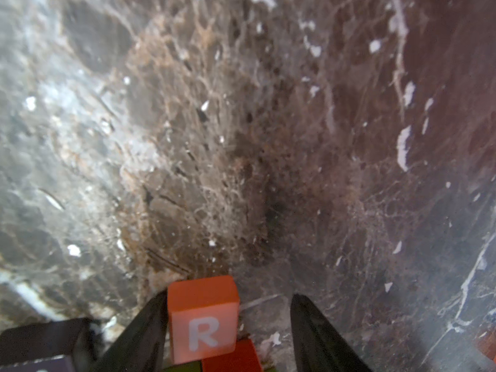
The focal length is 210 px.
<question>Is the black cube at (34,347) positioned to the left or right of the gripper in this frame?</question>
<answer>Left.</answer>
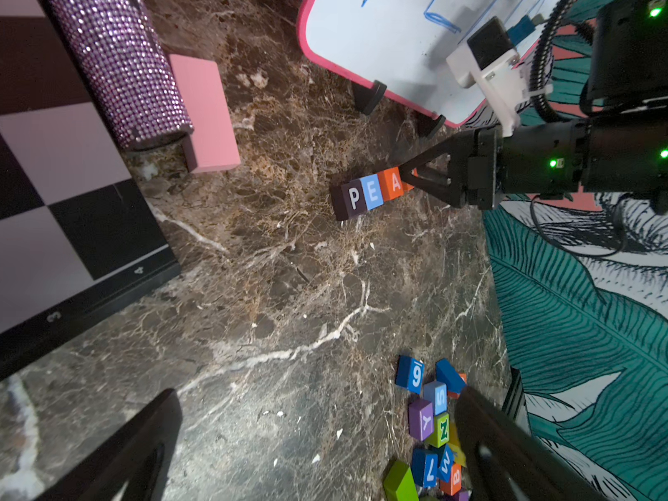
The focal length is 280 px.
<question>Is the checkerboard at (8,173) positioned to the left or right of the gripper in this frame?</question>
<answer>Left.</answer>
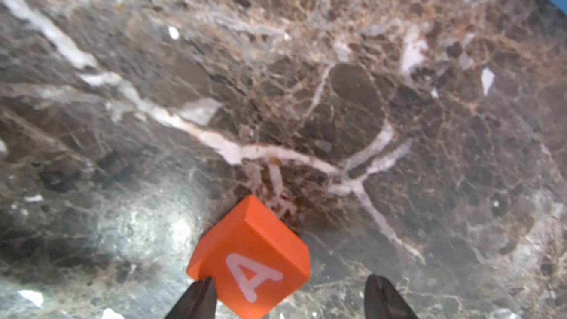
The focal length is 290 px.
<question>Is the block at (250,258) positioned to the left or right of the gripper in this frame?</question>
<answer>Left.</answer>
